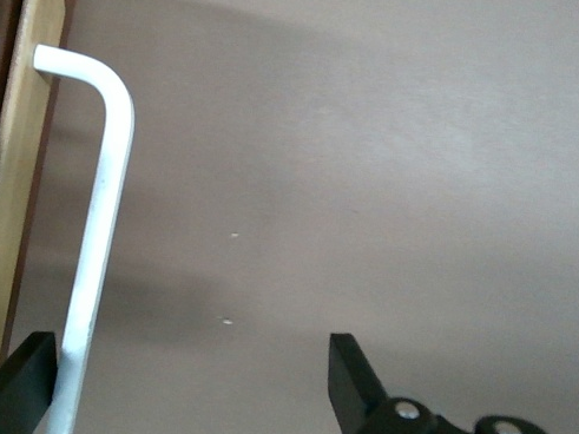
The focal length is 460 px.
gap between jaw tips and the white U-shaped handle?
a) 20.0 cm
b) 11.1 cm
b) 11.1 cm
